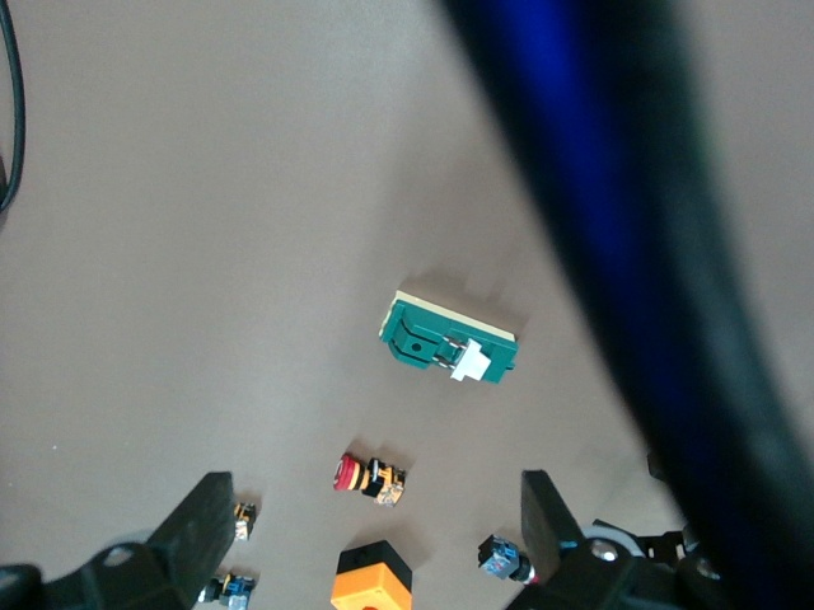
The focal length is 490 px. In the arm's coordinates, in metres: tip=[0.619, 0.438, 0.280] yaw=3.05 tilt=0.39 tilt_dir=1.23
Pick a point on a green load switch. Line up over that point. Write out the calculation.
Green load switch: pixel (427, 336)
Where the gripper would land: (425, 217)
Error right in the picture ≈ 0.005 m
Error up in the picture ≈ -0.088 m
Picture right, in the arm's axes = (cos(yaw), sin(yaw)) = (cos(3.05), sin(3.05)) = (-0.996, 0.091)
Picture up, in the arm's axes = (-sin(yaw), cos(yaw)) = (-0.091, -0.996)
Move = error right × picture right + error up × picture up = 0.005 × (-0.996, 0.091) + (-0.088) × (-0.091, -0.996) = (0.003, 0.088) m
Target = tip + move = (0.619, 0.438) + (0.003, 0.088) = (0.622, 0.526) m
Distance to move = √(0.003² + 0.088²) = 0.088 m
Already lined up (within 0.02 m)? 0.088 ≥ 0.02, so no
